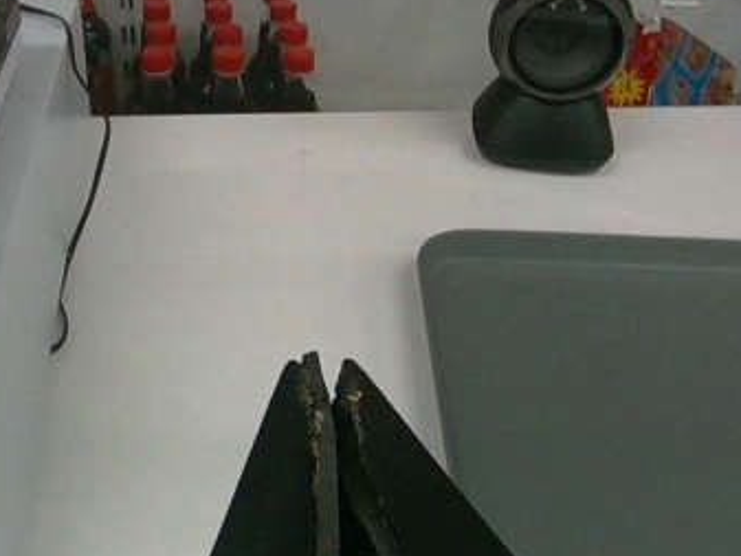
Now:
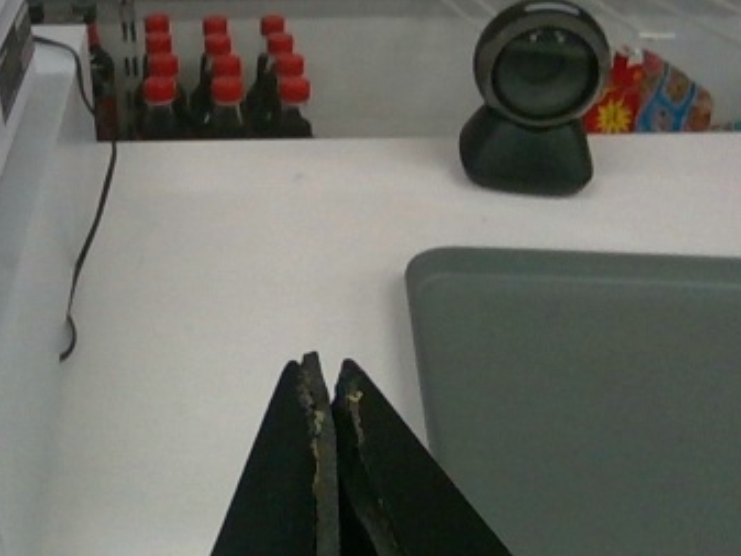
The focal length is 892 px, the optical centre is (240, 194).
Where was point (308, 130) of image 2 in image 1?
[313, 103]
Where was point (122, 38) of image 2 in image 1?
[118, 5]
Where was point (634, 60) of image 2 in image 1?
[650, 28]
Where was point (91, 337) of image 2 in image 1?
[84, 328]
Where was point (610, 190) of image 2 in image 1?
[630, 167]
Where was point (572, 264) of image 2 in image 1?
[593, 248]
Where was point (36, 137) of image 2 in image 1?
[23, 115]
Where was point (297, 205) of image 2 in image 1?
[302, 184]
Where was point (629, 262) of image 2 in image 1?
[654, 246]
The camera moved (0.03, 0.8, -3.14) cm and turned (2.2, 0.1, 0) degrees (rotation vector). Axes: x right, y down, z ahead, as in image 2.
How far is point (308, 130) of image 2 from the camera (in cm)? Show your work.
Match in image 1: (313, 103)
Lens distortion: small
Corrected for the turn = (313, 103) rotated by (-2.2, -0.1, 0) degrees = (311, 137)
Disparity in y = 137 - 130 = 7 px, too small to triangulate
Depth by eye ≈ 91.4 cm
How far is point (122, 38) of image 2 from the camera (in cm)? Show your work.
Match in image 1: (118, 5)
Lens distortion: small
Corrected for the turn = (118, 5) rotated by (-2.2, -0.1, 0) degrees = (117, 40)
Disparity in x = 117 - 122 = -5 px, too small to triangulate
Depth by eye ≈ 110.8 cm
